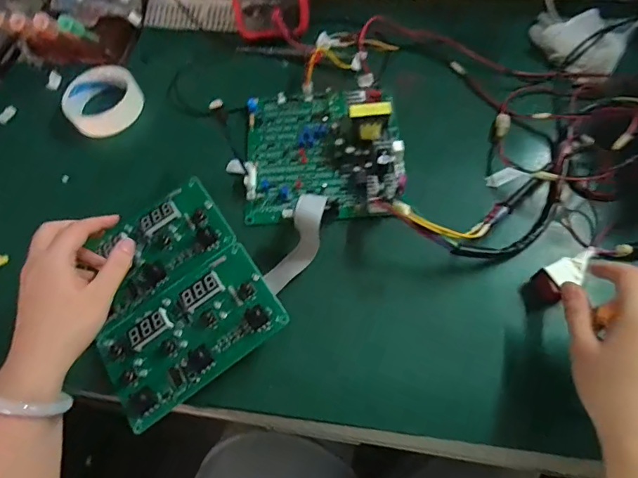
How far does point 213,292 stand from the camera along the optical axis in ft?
1.335

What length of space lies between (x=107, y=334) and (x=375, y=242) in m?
0.281

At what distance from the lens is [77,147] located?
542 mm

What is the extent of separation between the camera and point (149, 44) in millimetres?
602

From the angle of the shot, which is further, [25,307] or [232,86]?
[232,86]

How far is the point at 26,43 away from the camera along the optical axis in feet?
1.911

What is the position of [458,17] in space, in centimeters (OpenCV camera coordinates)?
(19.0, -30.1, 59.0)

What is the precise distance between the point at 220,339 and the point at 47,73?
1.549 feet

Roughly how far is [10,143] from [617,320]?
2.186 feet

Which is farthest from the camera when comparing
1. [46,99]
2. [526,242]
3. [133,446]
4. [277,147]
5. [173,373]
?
[133,446]

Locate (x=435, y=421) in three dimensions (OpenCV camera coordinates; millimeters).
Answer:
(111, 173, 411)

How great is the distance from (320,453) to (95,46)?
62.5 centimetres

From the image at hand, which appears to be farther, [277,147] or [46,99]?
[46,99]

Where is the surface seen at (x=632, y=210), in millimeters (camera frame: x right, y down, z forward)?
(332, -30, 457)

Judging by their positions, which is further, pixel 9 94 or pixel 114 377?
pixel 9 94

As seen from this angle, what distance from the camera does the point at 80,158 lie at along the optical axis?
53.8 centimetres

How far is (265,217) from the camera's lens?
474 mm

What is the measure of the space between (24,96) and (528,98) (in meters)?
0.664

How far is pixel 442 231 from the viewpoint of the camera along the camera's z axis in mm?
404

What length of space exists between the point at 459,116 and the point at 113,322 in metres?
0.562

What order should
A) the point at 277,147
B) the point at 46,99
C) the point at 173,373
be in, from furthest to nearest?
the point at 46,99 > the point at 277,147 > the point at 173,373

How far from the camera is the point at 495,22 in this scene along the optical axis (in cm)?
57.6

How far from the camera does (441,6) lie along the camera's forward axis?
23.58 inches
